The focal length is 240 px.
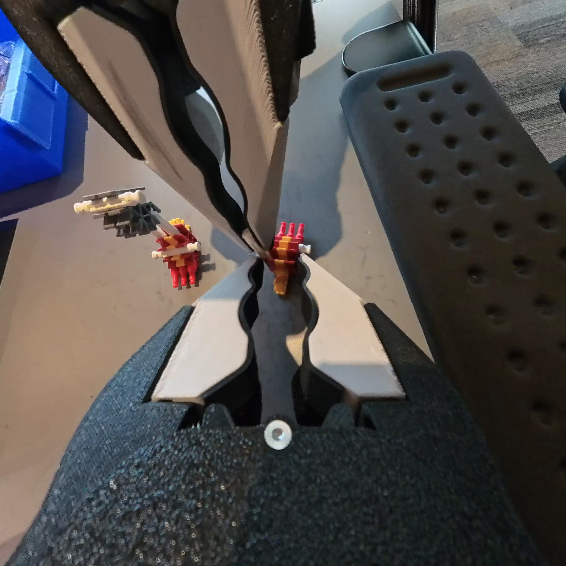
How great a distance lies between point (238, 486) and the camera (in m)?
0.044

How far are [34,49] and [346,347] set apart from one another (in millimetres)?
141

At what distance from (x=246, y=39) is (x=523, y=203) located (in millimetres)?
162

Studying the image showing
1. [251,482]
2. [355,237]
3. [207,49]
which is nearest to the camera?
[251,482]

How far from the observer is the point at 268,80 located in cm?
7.5

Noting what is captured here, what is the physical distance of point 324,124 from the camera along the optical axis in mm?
196

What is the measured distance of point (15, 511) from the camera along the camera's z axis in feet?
0.469

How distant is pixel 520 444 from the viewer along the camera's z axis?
10.2 cm

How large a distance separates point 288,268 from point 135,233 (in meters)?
0.085

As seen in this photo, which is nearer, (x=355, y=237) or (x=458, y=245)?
(x=458, y=245)

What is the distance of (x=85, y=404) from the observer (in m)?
0.156

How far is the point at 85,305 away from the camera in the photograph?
0.585ft

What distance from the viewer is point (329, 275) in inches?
4.44

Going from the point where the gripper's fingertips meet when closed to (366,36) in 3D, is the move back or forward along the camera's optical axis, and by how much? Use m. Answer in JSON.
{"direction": "forward", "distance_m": 0.060}

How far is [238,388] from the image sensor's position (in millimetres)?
69

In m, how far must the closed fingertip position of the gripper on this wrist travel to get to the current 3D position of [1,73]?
0.330

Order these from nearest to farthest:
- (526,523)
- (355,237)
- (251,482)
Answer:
1. (251,482)
2. (526,523)
3. (355,237)

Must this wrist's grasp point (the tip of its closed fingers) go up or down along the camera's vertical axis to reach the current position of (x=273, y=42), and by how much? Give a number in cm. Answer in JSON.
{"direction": "up", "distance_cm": 5.5}

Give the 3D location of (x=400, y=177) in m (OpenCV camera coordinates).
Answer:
(0.074, -0.066, 0.150)

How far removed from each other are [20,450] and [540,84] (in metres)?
1.819

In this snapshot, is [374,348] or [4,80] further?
[4,80]

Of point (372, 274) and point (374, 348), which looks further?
point (372, 274)

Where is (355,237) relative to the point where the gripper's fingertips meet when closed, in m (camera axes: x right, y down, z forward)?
(0.050, -0.016, 0.012)

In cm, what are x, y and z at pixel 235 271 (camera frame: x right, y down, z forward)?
(-2.3, -0.6, 11.6)

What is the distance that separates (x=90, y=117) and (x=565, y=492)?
427 millimetres

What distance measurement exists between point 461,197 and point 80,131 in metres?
0.339

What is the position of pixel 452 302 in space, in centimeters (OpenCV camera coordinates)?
(8.8, 1.0, 12.3)
